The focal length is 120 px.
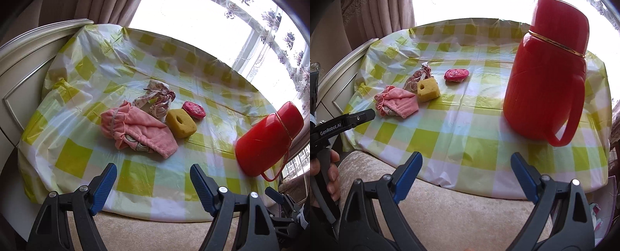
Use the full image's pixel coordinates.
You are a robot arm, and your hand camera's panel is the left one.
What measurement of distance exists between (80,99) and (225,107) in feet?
1.731

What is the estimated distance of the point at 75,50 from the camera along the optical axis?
188 millimetres

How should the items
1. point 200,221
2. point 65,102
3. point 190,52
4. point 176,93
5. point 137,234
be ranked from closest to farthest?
1. point 137,234
2. point 200,221
3. point 65,102
4. point 176,93
5. point 190,52

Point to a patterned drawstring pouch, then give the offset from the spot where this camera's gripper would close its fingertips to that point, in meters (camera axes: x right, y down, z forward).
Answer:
(162, 108), offset (0.022, -0.089, 0.134)

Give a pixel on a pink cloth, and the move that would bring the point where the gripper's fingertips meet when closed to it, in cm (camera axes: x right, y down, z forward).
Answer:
(139, 129), offset (-2.3, -4.2, 8.7)

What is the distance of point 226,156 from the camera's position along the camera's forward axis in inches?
10.33

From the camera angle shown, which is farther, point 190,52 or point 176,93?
point 190,52

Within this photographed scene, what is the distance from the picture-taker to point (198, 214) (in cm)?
15.9

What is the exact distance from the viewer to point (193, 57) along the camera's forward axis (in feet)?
1.472

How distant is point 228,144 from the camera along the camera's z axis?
29.4 centimetres

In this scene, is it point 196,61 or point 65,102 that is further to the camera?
point 196,61

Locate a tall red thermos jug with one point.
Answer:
(269, 140)

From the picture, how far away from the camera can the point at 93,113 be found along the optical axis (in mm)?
224

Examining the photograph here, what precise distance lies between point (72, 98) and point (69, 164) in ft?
0.439

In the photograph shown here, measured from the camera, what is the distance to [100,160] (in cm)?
17.9

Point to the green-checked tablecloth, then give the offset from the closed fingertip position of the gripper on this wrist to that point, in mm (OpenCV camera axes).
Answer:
[135,180], offset (-26, 39, 47)

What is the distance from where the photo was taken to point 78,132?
0.616ft

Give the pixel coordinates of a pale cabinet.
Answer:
(23,73)

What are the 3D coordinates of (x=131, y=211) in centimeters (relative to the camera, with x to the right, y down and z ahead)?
(-3.0, 11.2, 14.1)

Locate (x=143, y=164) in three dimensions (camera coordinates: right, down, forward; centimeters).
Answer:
(-1.6, 5.4, 19.7)

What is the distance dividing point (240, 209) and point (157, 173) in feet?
0.496

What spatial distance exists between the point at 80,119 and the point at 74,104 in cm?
4.0
